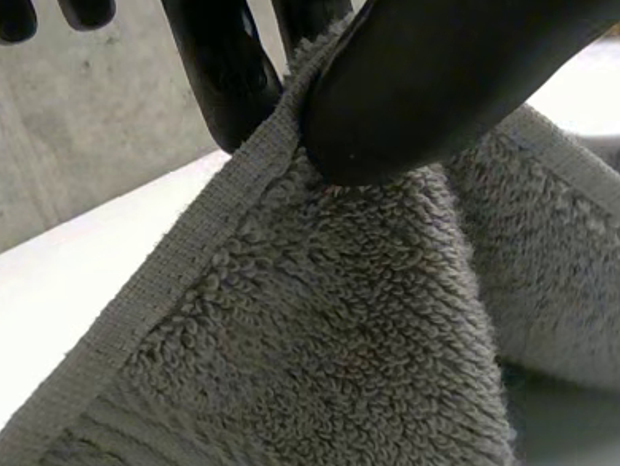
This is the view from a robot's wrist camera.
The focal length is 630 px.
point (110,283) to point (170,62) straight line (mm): 346
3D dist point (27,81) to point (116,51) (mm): 108
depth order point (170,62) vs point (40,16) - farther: point (170,62)
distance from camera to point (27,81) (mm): 628
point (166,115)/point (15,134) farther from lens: point (166,115)
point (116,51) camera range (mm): 688
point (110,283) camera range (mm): 494
